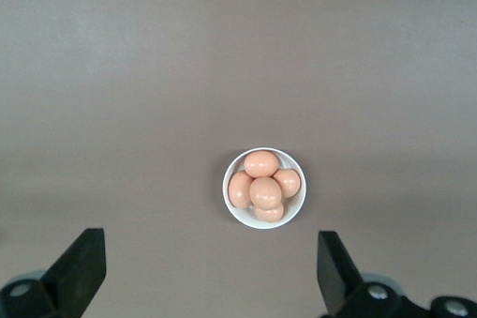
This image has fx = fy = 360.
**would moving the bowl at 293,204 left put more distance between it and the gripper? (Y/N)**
N

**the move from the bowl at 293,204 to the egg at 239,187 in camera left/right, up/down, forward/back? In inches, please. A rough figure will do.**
3 inches left, then 1 inch up, then 1 inch back

